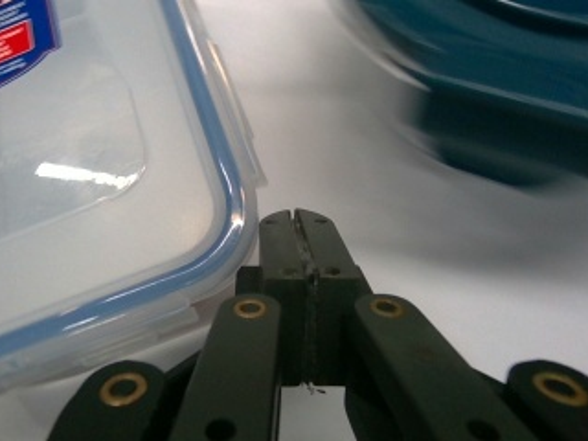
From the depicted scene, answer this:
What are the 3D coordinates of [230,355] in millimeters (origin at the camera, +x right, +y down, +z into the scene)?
(-10, 20, 59)

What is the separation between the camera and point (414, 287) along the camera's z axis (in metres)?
0.145

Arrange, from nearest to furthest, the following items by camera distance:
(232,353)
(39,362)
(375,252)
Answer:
(232,353)
(39,362)
(375,252)

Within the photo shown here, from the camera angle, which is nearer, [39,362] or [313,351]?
[313,351]

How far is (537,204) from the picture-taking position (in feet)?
0.498

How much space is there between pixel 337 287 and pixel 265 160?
0.101 meters

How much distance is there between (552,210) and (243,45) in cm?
15.0

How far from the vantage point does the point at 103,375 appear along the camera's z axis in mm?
56

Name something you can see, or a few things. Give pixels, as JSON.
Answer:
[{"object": "dark round container", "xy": [531, 83]}]

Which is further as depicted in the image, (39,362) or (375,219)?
(375,219)

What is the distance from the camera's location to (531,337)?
0.137 meters

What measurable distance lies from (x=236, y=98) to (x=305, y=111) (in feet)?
0.106

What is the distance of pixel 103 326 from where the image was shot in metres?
0.122

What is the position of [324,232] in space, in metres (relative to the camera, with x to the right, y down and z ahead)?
(0.007, 0.003, 0.099)

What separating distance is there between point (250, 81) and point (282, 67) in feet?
0.053

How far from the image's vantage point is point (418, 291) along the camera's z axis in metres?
0.145

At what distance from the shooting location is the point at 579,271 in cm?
14.3

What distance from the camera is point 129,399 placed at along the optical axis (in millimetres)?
52
